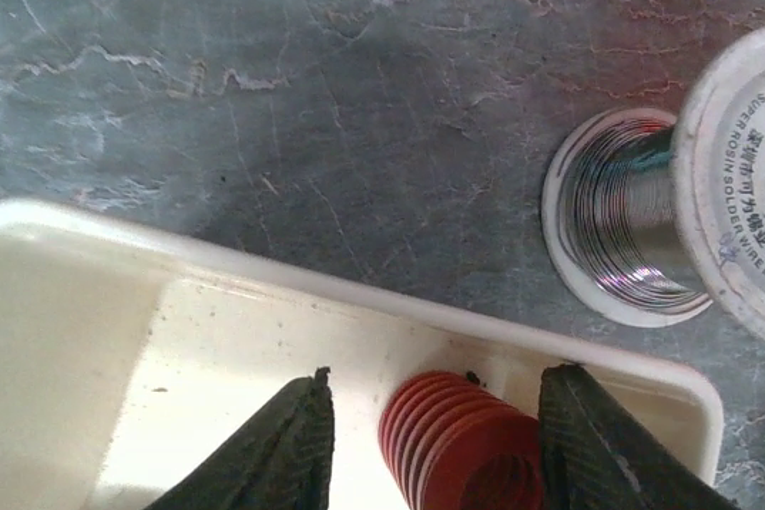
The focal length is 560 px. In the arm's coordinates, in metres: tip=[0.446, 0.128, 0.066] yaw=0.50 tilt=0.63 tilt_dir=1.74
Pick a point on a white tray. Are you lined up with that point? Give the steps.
White tray: at (138, 339)
Going straight down, the gripper lands at: (383, 363)
Gap right in the image ≈ -0.056 m
Gap up in the image ≈ 0.008 m
Image right, in the arm's axes = (cos(yaw), sin(yaw)) = (cos(0.50), sin(0.50)) = (0.878, 0.479)
Image up, in the arm's axes = (-sin(yaw), cos(yaw)) = (-0.479, 0.878)
Move = gap right * image right + gap up * image up = -0.056 * (0.878, 0.479) + 0.008 * (-0.479, 0.878) = (-0.053, -0.020) m
Target = tip + move = (0.446, 0.128) + (-0.053, -0.020) = (0.393, 0.108) m
Distance to move = sqrt((-0.053)^2 + (-0.020)^2) = 0.057 m
Lined up (within 0.02 m)? 0.057 >= 0.02, so no
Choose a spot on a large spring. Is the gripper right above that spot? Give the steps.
Large spring: at (466, 467)
Going straight down, the gripper lands at: (383, 363)
Gap right in the image ≈ 0.007 m
Gap up in the image ≈ -0.011 m
Image right, in the arm's axes = (cos(yaw), sin(yaw)) = (cos(0.50), sin(0.50)) = (0.878, 0.479)
Image up, in the arm's axes = (-sin(yaw), cos(yaw)) = (-0.479, 0.878)
Move = gap right * image right + gap up * image up = 0.007 * (0.878, 0.479) + (-0.011) * (-0.479, 0.878) = (0.011, -0.006) m
Target = tip + move = (0.446, 0.128) + (0.011, -0.006) = (0.457, 0.122) m
Distance to move = sqrt(0.011^2 + (-0.006)^2) = 0.013 m
Lined up (within 0.02 m)? 0.013 < 0.02, so yes
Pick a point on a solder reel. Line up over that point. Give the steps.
Solder reel: at (735, 205)
Going straight down, the gripper lands at: (383, 363)
Gap right in the image ≈ 0.055 m
Gap up in the image ≈ 0.032 m
Image right, in the arm's axes = (cos(yaw), sin(yaw)) = (cos(0.50), sin(0.50)) = (0.878, 0.479)
Image up, in the arm's axes = (-sin(yaw), cos(yaw)) = (-0.479, 0.878)
Move = gap right * image right + gap up * image up = 0.055 * (0.878, 0.479) + 0.032 * (-0.479, 0.878) = (0.033, 0.054) m
Target = tip + move = (0.446, 0.128) + (0.033, 0.054) = (0.479, 0.182) m
Distance to move = sqrt(0.033^2 + 0.054^2) = 0.063 m
Lined up to begin with (within 0.02 m)? 0.063 >= 0.02, so no
